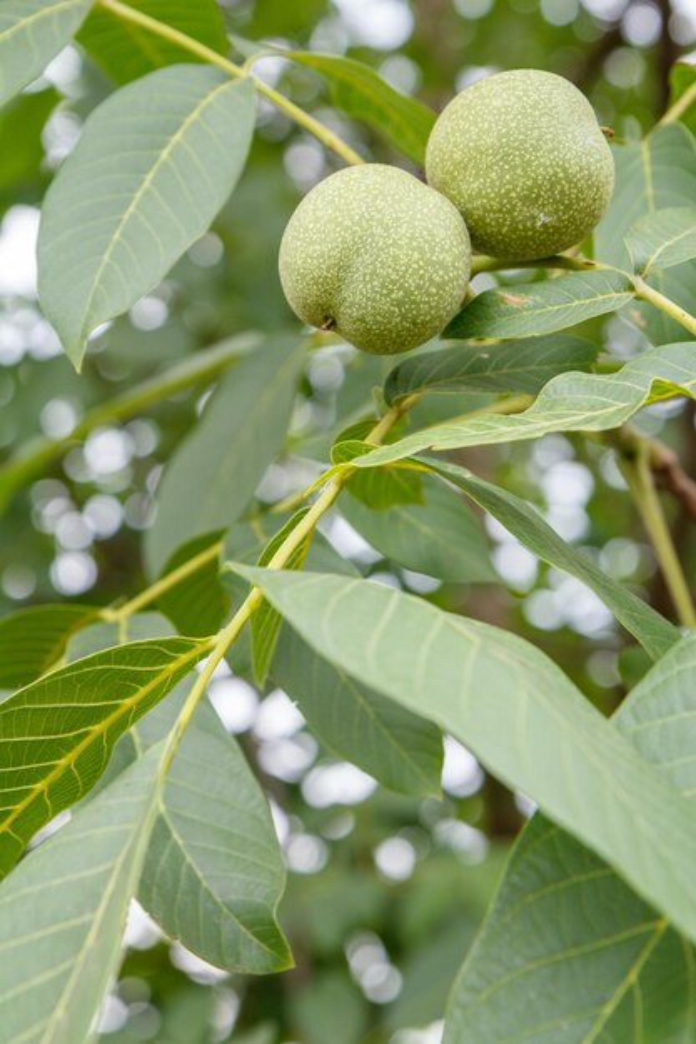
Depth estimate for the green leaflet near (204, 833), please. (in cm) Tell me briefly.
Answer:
The estimated depth of the green leaflet near (204, 833) from the camera is 49.2 centimeters.
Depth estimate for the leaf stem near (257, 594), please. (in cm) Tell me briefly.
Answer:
The estimated depth of the leaf stem near (257, 594) from the camera is 45.4 centimeters.
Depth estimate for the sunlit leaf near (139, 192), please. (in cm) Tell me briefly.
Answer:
The estimated depth of the sunlit leaf near (139, 192) from the camera is 54.3 centimeters.
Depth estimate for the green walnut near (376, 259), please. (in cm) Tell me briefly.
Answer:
The estimated depth of the green walnut near (376, 259) from the camera is 49.3 centimeters.
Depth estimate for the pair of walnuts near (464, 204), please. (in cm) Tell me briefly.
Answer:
The estimated depth of the pair of walnuts near (464, 204) from the camera is 51.5 centimeters.
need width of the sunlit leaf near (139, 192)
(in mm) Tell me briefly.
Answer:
Side to side, the width of the sunlit leaf near (139, 192) is about 39 millimeters.
